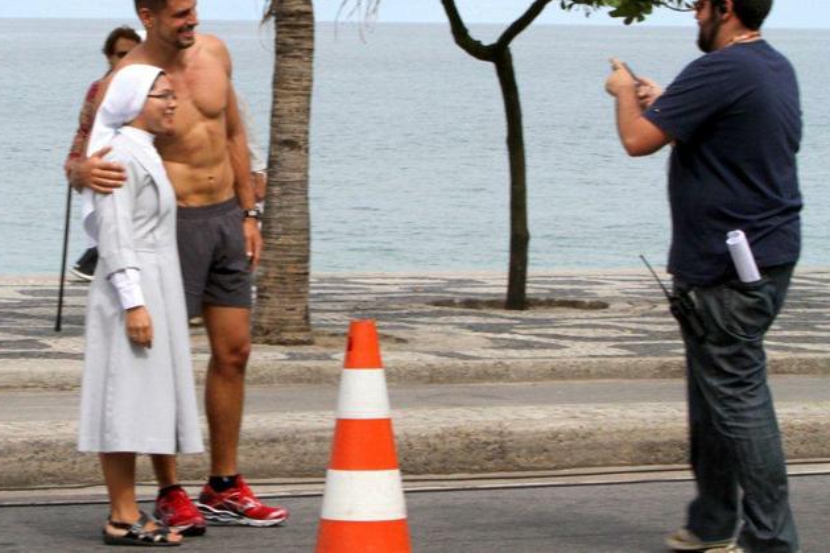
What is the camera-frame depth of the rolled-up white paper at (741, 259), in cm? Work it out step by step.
Opposite edges: (733, 230), (752, 283)
Real span across the line of sight: about 17.8 cm
Span in the image = sqrt((752 - 733)^2 + (283 - 230)^2) = 56 px
Focal length: about 3600 px
Distance = focal length * real span / span in the image = 3600 * 17.8 / 56 = 1144.3 cm
